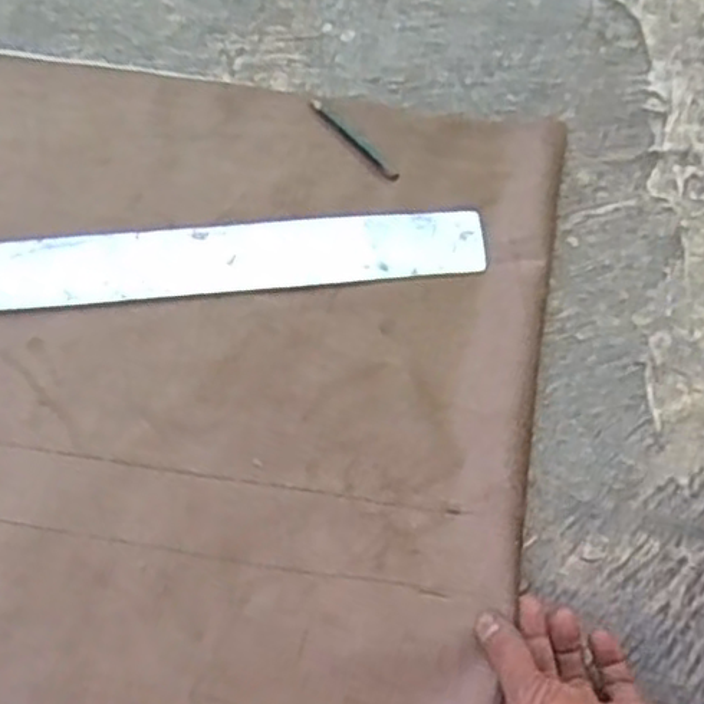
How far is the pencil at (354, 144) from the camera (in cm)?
64.1
